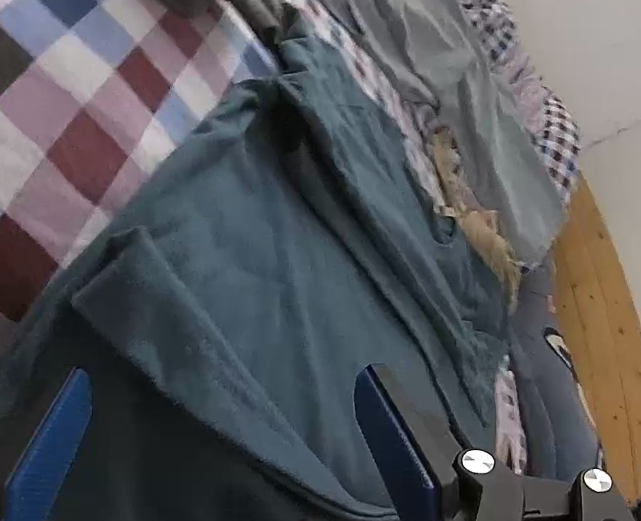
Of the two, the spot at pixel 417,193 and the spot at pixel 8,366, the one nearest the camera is the spot at pixel 8,366.
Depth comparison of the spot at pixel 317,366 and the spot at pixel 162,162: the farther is the spot at pixel 317,366.
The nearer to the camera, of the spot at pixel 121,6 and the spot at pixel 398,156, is the spot at pixel 121,6.
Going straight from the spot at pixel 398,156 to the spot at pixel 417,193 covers 53 mm.
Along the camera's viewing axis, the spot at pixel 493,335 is 594 mm out.
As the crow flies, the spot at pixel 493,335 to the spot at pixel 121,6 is 584 mm.
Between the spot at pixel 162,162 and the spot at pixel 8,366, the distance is 91 mm.
